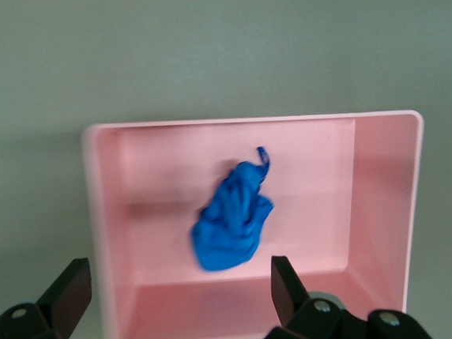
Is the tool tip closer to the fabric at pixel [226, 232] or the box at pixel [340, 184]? fabric
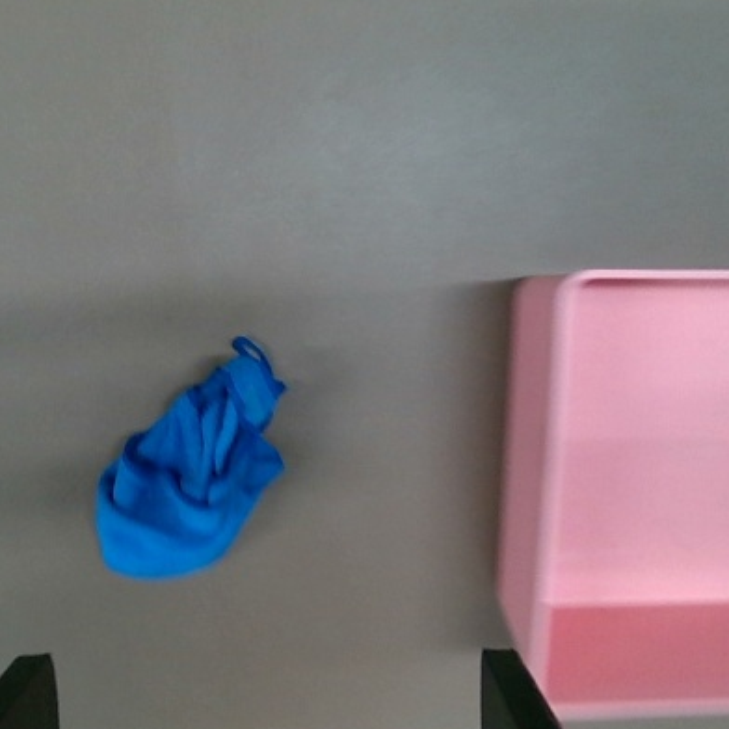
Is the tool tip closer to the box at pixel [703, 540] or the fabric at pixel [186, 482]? fabric
